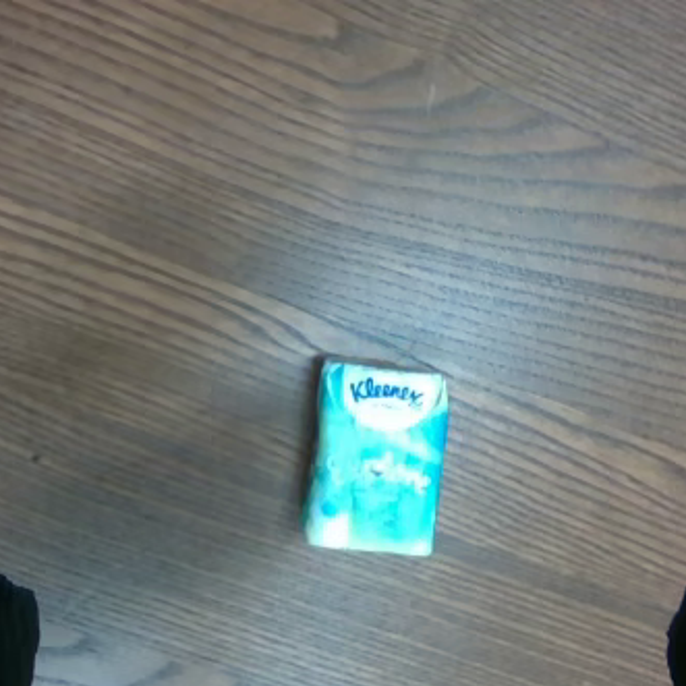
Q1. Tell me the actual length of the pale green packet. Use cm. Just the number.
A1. 7.3

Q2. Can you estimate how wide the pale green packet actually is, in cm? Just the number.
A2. 5.0

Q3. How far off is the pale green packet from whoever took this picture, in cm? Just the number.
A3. 26.9

